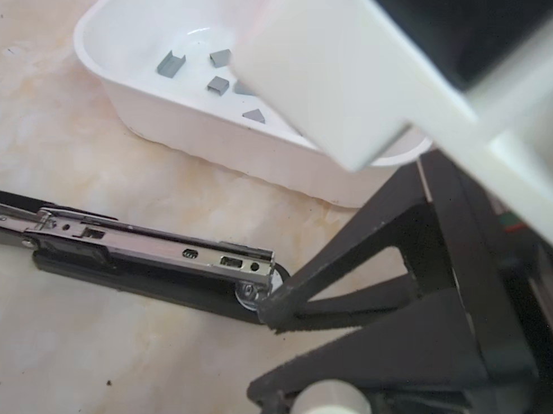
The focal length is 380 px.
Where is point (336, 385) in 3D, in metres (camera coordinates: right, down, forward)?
(0.015, 0.038, 0.086)

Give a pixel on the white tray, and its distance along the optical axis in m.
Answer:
(184, 145), 0.282 m

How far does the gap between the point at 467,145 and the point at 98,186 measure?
269mm

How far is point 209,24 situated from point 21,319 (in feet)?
0.86

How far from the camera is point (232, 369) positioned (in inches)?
8.57

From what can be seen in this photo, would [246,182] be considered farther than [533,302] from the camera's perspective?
Yes

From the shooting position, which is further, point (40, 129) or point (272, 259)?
point (40, 129)

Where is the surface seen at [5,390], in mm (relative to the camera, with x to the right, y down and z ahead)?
(-134, 86, 213)

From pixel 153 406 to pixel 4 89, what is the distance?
0.849 ft

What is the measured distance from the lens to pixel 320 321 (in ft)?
0.49

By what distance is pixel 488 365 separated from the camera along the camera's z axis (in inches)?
2.85

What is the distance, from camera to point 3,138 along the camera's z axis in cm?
29.7

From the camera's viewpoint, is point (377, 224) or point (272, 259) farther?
point (272, 259)

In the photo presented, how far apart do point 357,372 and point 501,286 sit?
0.04 m

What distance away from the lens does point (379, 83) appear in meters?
0.05

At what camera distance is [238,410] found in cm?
20.7

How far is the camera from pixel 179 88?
32.7cm

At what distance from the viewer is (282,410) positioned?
0.09 meters
